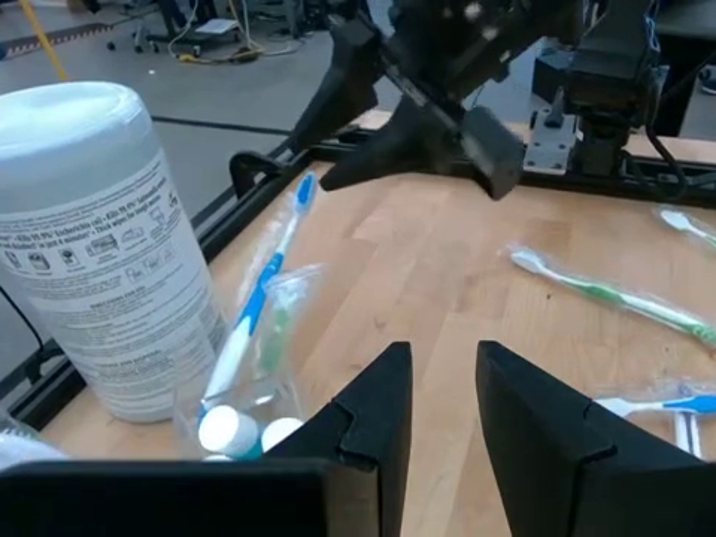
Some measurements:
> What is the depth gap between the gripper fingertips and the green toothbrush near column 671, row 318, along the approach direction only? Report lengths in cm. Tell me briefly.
Something like 26.2 centimeters.
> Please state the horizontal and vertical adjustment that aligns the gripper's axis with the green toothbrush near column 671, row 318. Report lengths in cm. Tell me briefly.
Go 21.5 centimeters right and 11.4 centimeters down.
